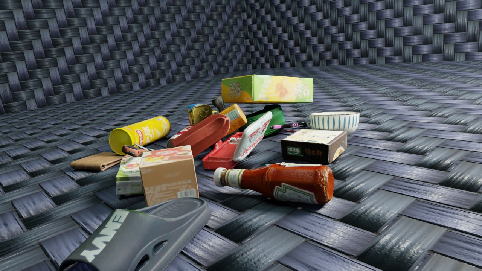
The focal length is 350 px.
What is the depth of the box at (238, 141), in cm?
80.5
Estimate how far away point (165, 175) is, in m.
0.597
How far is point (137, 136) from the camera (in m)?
0.943
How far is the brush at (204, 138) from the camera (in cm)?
80.0
